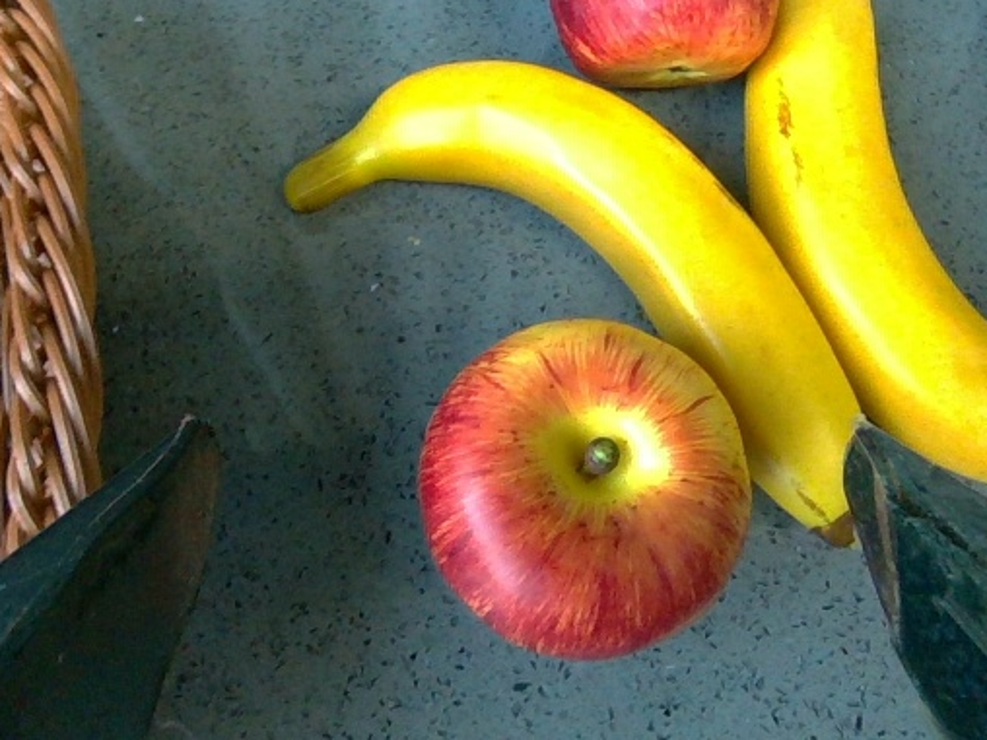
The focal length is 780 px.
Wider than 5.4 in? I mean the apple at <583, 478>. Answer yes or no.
no
